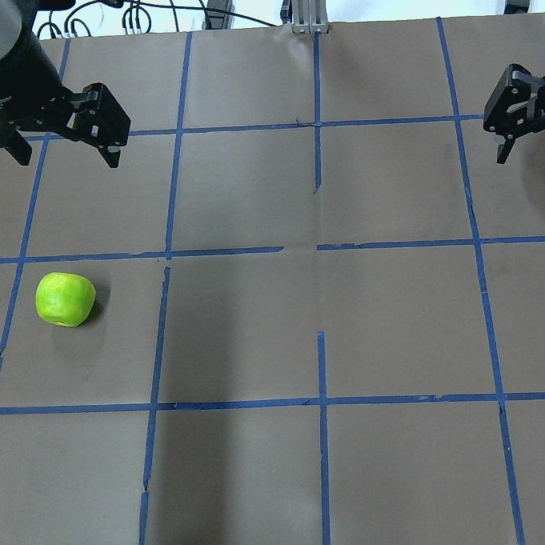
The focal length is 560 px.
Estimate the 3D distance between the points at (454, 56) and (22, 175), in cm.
80.3
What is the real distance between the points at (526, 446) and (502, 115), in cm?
47.0
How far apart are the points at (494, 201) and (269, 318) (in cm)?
40.7
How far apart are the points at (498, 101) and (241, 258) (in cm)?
49.9
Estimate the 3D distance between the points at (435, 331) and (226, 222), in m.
0.371
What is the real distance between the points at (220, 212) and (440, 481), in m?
0.519
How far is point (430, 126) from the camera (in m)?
0.966
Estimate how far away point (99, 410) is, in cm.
79.7
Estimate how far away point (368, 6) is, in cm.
120.6
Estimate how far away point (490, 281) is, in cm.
84.2
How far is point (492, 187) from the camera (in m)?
0.911
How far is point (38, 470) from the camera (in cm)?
76.9
